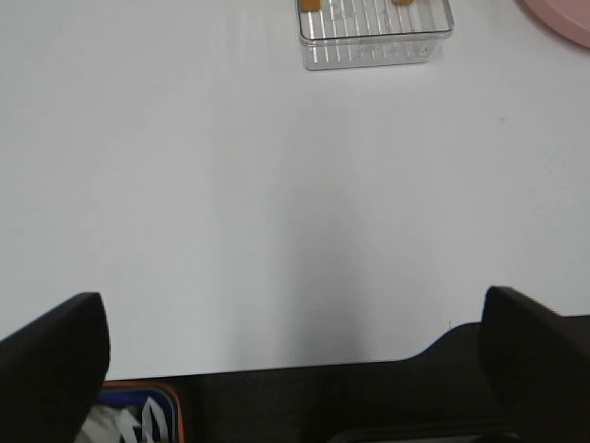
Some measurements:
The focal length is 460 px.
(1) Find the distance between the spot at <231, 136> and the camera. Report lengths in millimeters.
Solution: Approx. 405 mm.
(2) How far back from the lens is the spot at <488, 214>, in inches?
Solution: Approx. 15.3 in.
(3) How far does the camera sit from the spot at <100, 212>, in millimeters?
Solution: Approx. 383 mm.
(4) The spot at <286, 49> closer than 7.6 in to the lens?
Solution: No.
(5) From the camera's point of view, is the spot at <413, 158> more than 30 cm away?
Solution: Yes.
